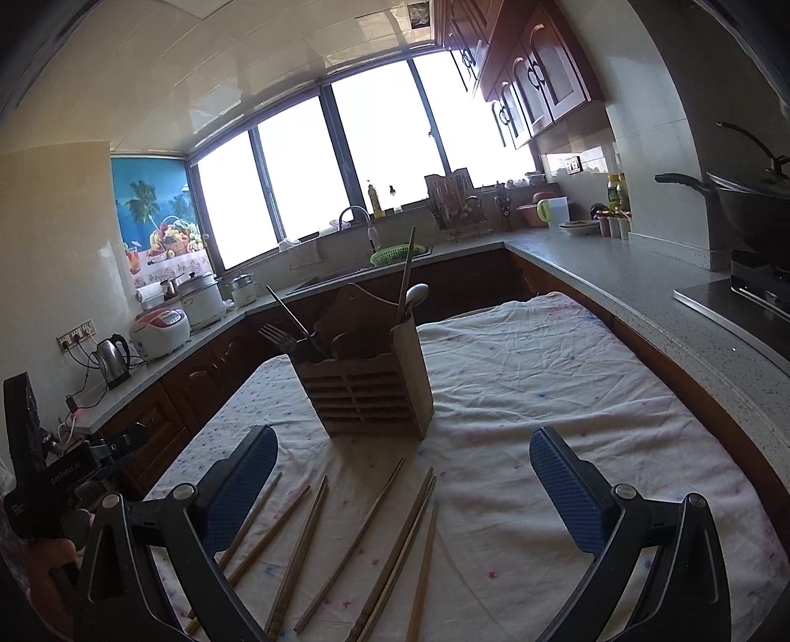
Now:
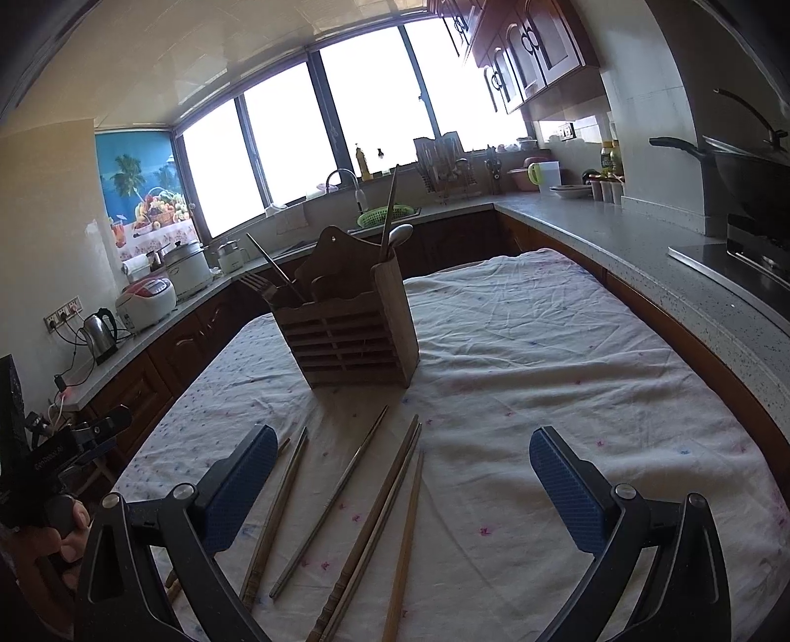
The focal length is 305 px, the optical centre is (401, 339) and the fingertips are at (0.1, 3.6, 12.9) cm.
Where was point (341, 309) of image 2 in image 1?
[361, 368]
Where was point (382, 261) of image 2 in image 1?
[400, 323]
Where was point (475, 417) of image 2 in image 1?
[486, 469]
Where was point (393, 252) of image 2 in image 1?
[410, 312]
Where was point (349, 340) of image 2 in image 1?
[368, 396]
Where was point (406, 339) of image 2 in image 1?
[422, 397]
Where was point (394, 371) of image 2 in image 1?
[410, 425]
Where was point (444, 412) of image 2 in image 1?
[457, 465]
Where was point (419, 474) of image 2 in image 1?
[434, 523]
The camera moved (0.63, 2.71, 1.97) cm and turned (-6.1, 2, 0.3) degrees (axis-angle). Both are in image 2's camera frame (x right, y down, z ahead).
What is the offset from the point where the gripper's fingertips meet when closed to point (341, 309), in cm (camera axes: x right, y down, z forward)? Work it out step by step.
Match in image 1: (361, 368)
Lens distortion: small
With the camera's turn undone = (361, 368) rotated by (6.1, -2, -0.3) degrees = (350, 336)
Shift in y = 336 - 309 = 27 px
Pixels from centre = 336 - 339 = -3 px
Depth = (focal length × move down - pixels from centre × move ahead) / shift = (305 × 2.71 - (-3) × 1.97) / 27 = (826.55 - (-5.91)) / 27 = 832.46 / 27 = 30.8 cm
Right of the camera = (x - centre x) × depth / focal length = (341 - 401) × 30.8 / 305 = -6.1 cm
Down from the camera = (y - centre y) × depth / focal length = (309 - 339) × 30.8 / 305 = -3.0 cm
Offset = (right, down, depth) - fingertips = (-6.1, -3.0, 30.8) - (0.1, 3.6, 12.9) = (-6.2, -6.6, 17.9) cm
Between the fingers? no
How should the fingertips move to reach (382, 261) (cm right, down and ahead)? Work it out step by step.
Match in image 1: (400, 323)
Lens distortion: small
With the camera's turn undone = (400, 323) rotated by (6.1, -2, -0.3) degrees = (389, 290)
Shift in y = 290 - 261 = 29 px
Pixels from centre = 290 - 339 = -49 px
Depth = (focal length × move down - pixels from centre × move ahead) / shift = (305 × 2.71 - (-49) × 1.97) / 29 = (826.55 - (-96.53)) / 29 = 923.08 / 29 = 31.8 cm
Right of the camera = (x - centre x) × depth / focal length = (382 - 401) × 31.8 / 305 = -2.0 cm
Down from the camera = (y - centre y) × depth / focal length = (261 - 339) × 31.8 / 305 = -8.1 cm
Offset = (right, down, depth) - fingertips = (-2.0, -8.1, 31.8) - (0.1, 3.6, 12.9) = (-2.1, -11.7, 18.9) cm
Between the fingers? no
